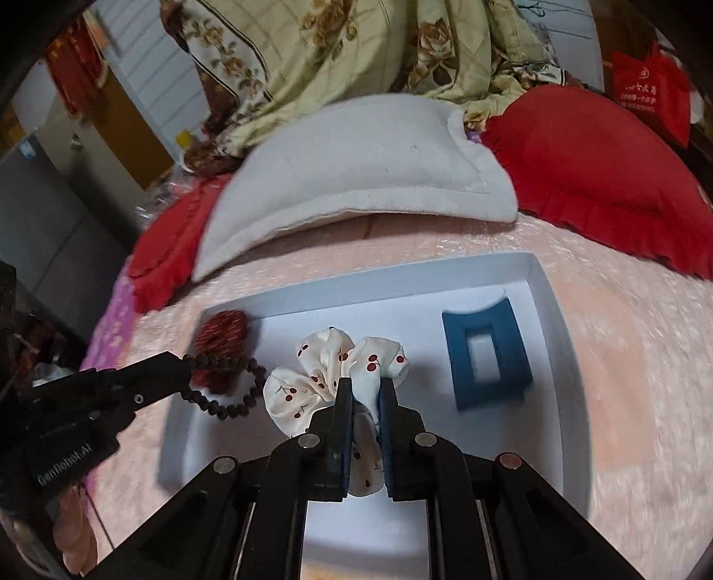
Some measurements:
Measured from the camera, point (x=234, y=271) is 34.4 cm away.
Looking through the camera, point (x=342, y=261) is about 28.3 cm away.
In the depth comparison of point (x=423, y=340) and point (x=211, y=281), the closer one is point (x=423, y=340).
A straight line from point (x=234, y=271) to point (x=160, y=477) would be 27.4 cm long.
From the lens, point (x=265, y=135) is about 56.8 cm away.
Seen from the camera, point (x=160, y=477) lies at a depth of 17.9 cm.
